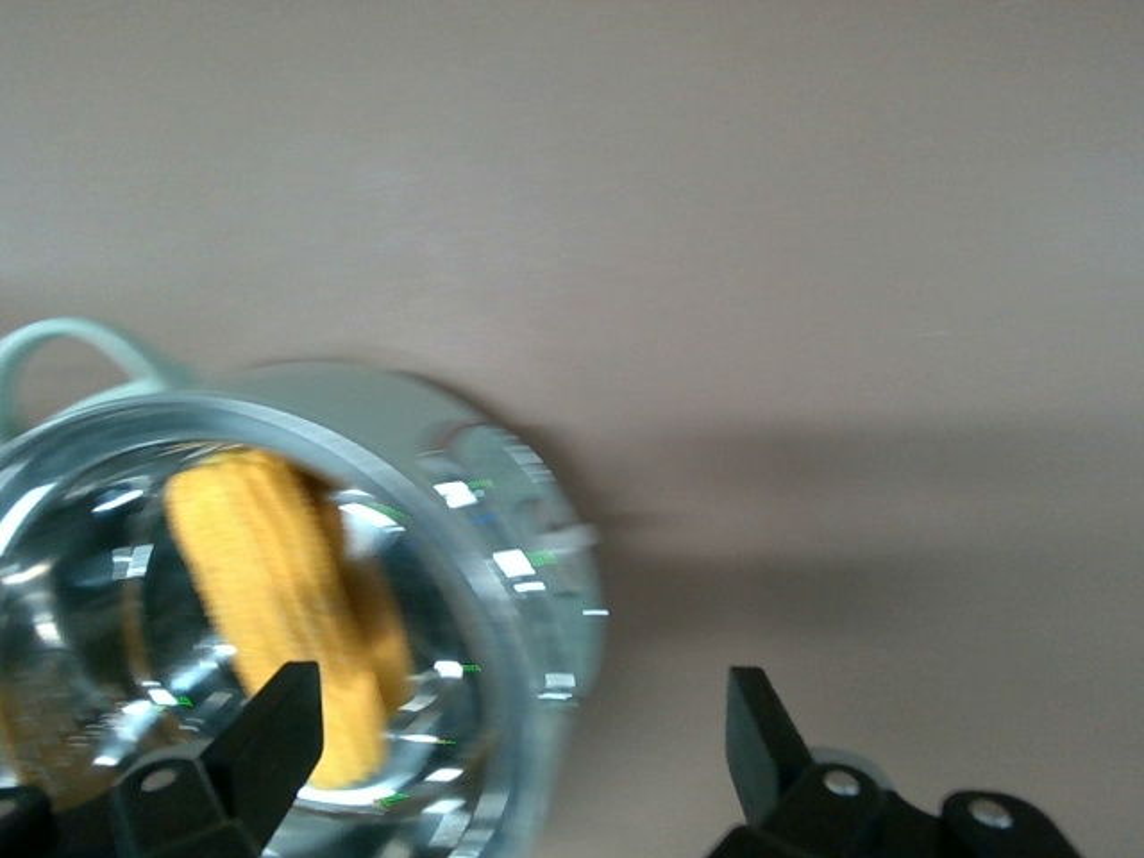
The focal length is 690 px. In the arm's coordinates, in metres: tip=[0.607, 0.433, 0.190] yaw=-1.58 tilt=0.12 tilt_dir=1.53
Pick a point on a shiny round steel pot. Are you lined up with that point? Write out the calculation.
Shiny round steel pot: at (519, 592)
Going straight down, the gripper lands at: (595, 507)
Error right in the picture: about -0.017 m
Error up in the picture: about -0.002 m
Picture right, in the arm's axes = (cos(yaw), sin(yaw)) = (cos(-1.58), sin(-1.58)) = (-0.009, -1.000)
Picture up, in the arm's axes = (-sin(yaw), cos(yaw)) = (1.000, -0.009)
Move = error right * picture right + error up * picture up = -0.017 * (-0.009, -1.000) + (-0.002) * (1.000, -0.009) = (-0.002, 0.017) m
Goal = tip + move = (0.607, 0.433) + (-0.002, 0.017) = (0.605, 0.450) m
Distance to move = sqrt((-0.002)^2 + 0.017^2) = 0.017 m
Lined up (within 0.02 m)? 0.017 < 0.02, so yes
